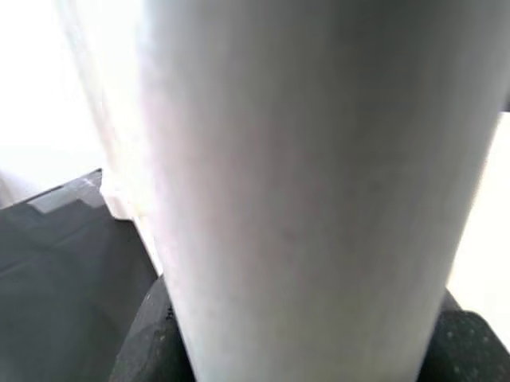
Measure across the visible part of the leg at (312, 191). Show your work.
Physical span ≈ 5.0 cm
Edge pixels: (156, 191), (475, 191)
Span in pixels = 475 − 156 = 319 px
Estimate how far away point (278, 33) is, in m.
0.037
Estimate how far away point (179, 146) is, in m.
0.045
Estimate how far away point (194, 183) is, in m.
0.047
